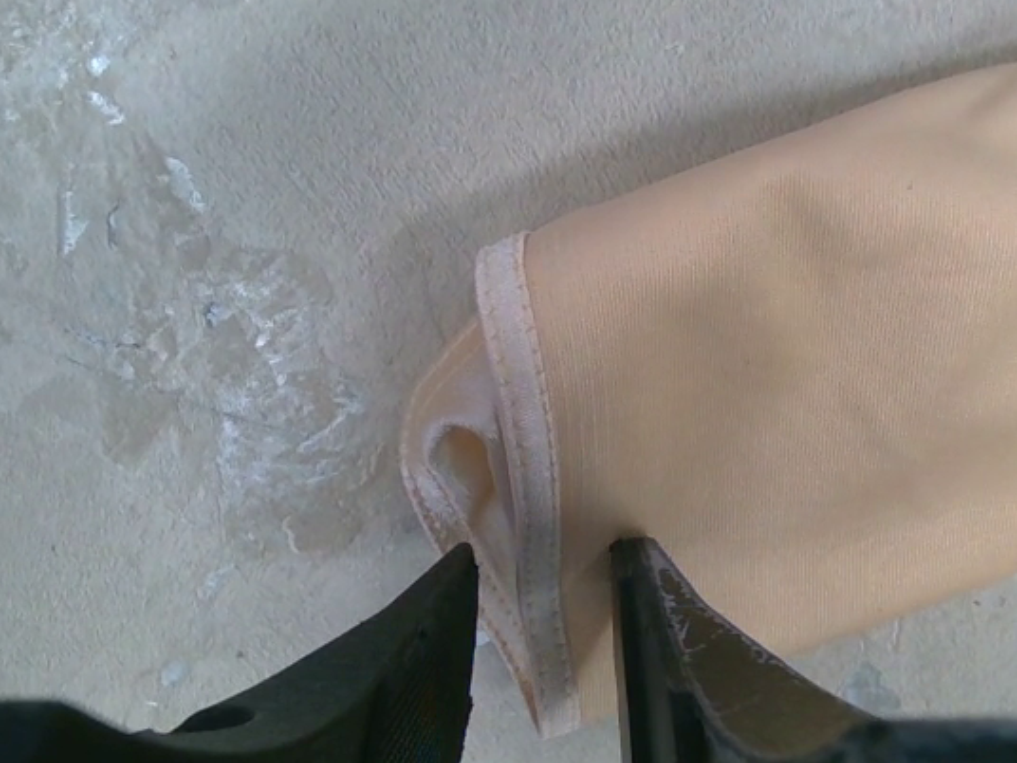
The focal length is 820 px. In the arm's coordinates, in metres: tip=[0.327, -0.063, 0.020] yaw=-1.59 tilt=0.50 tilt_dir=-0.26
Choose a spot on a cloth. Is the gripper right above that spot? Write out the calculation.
Cloth: pixel (875, 361)
Going straight down, the gripper lands at: (557, 555)
Offset right in the picture ≈ 0.050 m
Offset up in the picture ≈ 0.038 m
Picture right, in the arm's axes = (cos(yaw), sin(yaw)) = (cos(-1.59), sin(-1.59)) = (-0.019, -1.000)
Picture up, in the arm's axes = (-sin(yaw), cos(yaw)) = (1.000, -0.019)
Move = offset right × picture right + offset up × picture up = 0.050 × (-0.019, -1.000) + 0.038 × (1.000, -0.019) = (0.037, -0.051) m
Goal = tip + move = (0.327, -0.063) + (0.037, -0.051) = (0.364, -0.114) m
Distance to move = √(0.037² + (-0.051)²) = 0.063 m
Lined up (within 0.02 m)? 0.063 ≥ 0.02, so no
